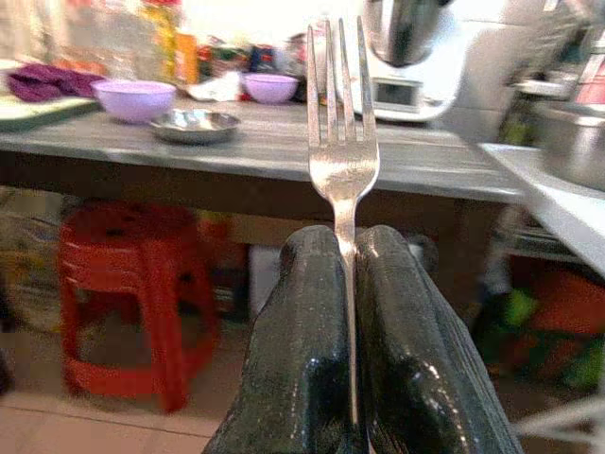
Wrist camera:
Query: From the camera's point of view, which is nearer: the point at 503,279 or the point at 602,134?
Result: The point at 602,134
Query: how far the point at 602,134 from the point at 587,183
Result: 8.0 cm
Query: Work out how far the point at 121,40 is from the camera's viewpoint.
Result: 114.4 cm
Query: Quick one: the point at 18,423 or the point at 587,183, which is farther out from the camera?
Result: The point at 18,423
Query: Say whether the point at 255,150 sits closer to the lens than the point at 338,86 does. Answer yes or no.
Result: No
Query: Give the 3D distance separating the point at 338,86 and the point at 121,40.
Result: 126.3 cm
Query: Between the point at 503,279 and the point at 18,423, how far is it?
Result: 122.0 cm
